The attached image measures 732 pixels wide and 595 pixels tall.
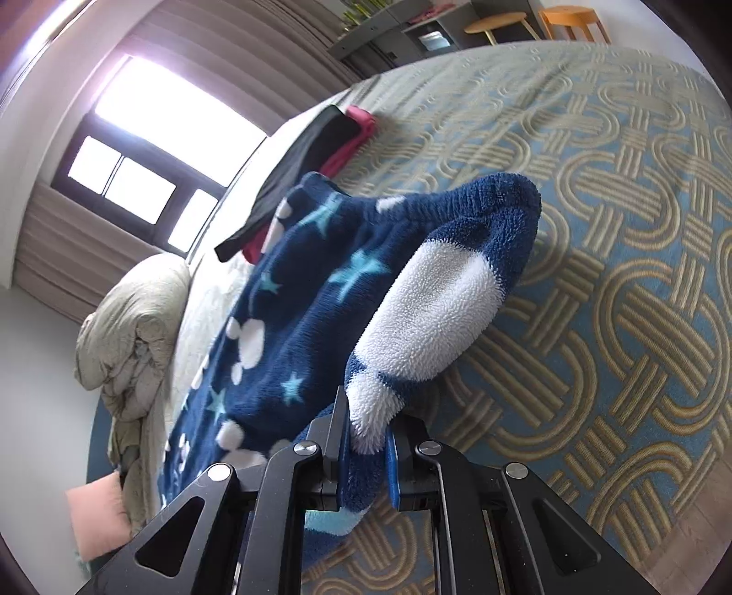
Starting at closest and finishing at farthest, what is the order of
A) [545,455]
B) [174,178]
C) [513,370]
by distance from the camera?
[545,455] < [513,370] < [174,178]

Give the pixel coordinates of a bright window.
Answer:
[151, 137]

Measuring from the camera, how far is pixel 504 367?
12.6 cm

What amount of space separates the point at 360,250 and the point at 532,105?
21.2 cm

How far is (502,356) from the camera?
12.9 cm

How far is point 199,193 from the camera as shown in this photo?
1.911 m

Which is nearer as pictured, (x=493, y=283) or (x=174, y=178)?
(x=493, y=283)

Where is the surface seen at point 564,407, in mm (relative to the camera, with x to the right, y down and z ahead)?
(86, 39, 99)

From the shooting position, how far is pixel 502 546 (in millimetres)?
48

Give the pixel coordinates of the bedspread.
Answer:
(617, 274)

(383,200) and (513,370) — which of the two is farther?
(383,200)

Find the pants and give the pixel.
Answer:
(320, 293)

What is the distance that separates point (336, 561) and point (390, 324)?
6.52 inches

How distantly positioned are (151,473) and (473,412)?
0.947 meters

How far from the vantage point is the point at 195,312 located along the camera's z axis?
67.0 cm

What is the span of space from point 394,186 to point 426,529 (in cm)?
27.7

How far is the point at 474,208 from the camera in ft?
0.408

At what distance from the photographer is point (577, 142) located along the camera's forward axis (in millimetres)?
128

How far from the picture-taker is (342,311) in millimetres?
168

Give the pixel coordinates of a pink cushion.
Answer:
(95,517)

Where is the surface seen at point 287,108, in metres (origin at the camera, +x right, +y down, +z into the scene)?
(-0.647, -1.677, 1.720)
